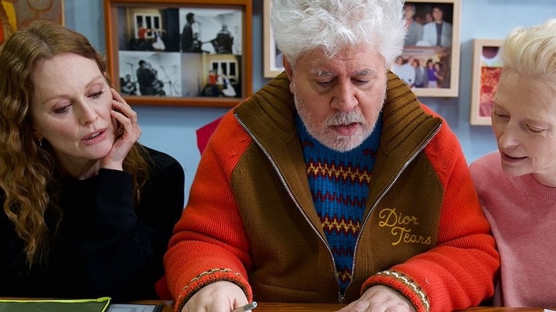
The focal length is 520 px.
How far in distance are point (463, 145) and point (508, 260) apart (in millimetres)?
932

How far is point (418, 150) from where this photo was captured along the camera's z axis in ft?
3.52

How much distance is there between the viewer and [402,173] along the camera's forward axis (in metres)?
1.11

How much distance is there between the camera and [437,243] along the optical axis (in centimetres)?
113

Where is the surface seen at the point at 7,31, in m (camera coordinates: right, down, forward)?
(-0.97, -0.45, 1.88)

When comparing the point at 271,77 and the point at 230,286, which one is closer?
the point at 230,286

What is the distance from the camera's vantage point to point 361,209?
1138 mm

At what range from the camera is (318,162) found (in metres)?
1.16

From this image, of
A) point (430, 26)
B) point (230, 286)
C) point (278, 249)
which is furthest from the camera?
point (430, 26)

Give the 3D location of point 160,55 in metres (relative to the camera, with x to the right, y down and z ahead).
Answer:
(-0.42, -0.36, 1.89)

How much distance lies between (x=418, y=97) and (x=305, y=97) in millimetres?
982

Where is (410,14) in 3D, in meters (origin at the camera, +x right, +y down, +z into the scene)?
(0.47, -0.50, 1.85)

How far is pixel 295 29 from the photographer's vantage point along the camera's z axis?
3.23 feet

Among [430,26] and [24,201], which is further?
[430,26]

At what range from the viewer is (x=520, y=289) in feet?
3.58

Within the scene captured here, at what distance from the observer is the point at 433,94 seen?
1886mm

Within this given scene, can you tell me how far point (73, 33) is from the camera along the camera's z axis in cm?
117

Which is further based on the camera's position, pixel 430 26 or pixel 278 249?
pixel 430 26

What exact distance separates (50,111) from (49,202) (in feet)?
0.72

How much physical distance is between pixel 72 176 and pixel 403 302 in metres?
0.81

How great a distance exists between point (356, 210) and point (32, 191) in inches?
28.3

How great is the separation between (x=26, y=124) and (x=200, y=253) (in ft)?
1.64

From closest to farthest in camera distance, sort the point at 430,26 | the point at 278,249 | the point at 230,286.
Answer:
the point at 230,286 < the point at 278,249 < the point at 430,26
